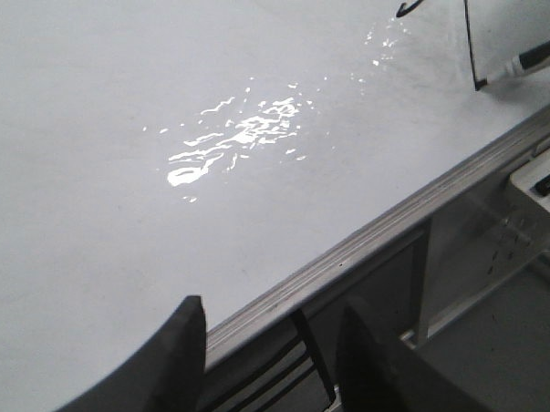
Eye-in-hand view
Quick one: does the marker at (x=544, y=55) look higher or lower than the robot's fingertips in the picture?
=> higher
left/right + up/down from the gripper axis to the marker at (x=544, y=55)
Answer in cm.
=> 17.1 cm right, then 5.8 cm up
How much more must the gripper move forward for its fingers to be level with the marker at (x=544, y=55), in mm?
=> 196 mm
